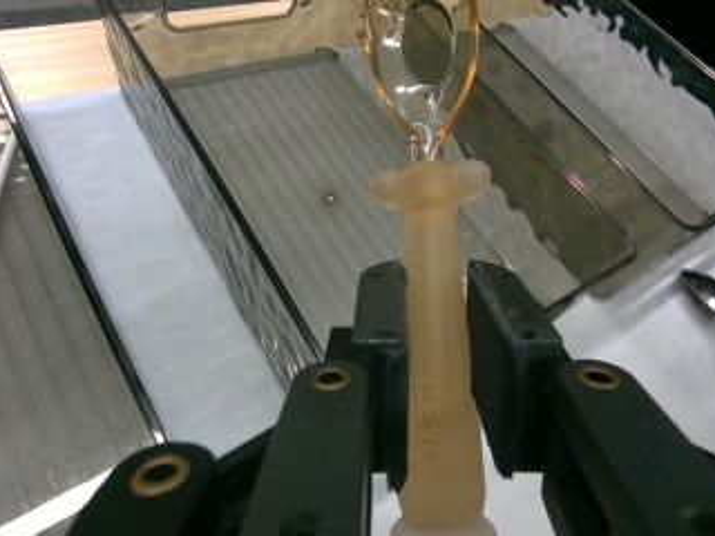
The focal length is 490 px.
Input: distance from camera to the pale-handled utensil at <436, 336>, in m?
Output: 0.083
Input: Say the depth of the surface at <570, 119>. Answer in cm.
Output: 24.9
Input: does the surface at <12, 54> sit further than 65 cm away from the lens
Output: No
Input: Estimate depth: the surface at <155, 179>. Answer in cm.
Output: 27.3
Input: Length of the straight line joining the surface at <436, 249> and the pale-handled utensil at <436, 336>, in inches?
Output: 0.6
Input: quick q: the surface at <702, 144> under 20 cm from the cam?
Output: No
